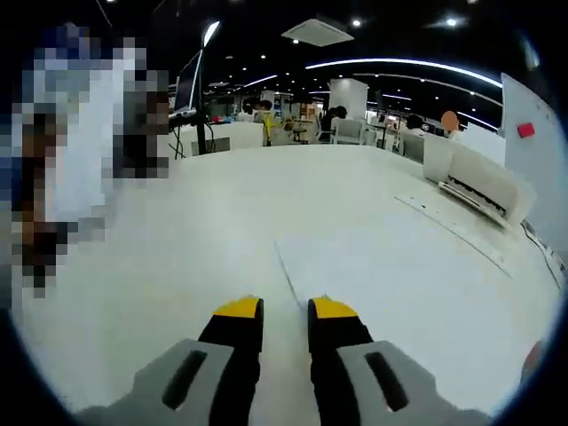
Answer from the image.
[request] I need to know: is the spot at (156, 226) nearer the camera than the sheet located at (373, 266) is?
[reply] no
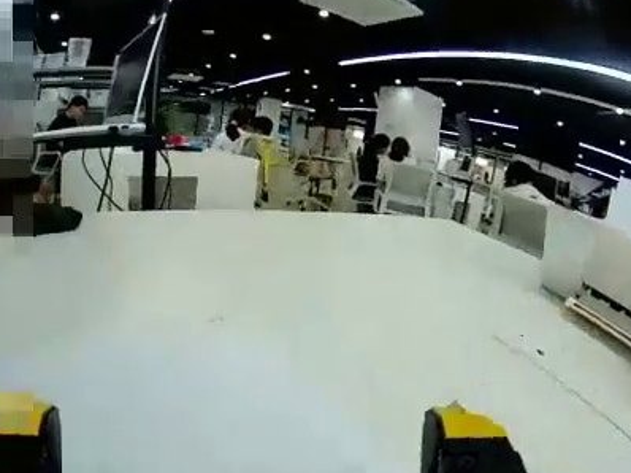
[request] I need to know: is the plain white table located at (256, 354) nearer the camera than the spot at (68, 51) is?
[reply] yes
